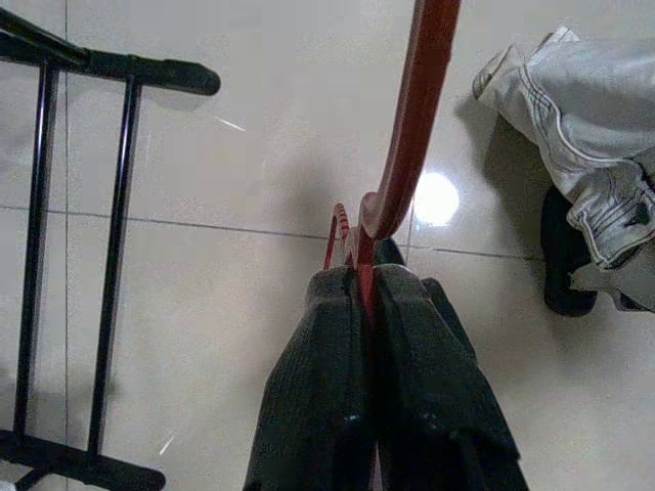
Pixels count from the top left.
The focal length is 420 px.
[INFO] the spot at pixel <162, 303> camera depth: 26.7 inches
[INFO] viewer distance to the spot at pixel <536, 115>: 15.7 inches
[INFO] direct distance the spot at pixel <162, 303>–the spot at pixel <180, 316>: 1.5 inches
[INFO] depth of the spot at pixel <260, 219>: 24.8 inches
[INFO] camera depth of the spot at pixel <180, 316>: 26.8 inches
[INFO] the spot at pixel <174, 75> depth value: 23.8 inches
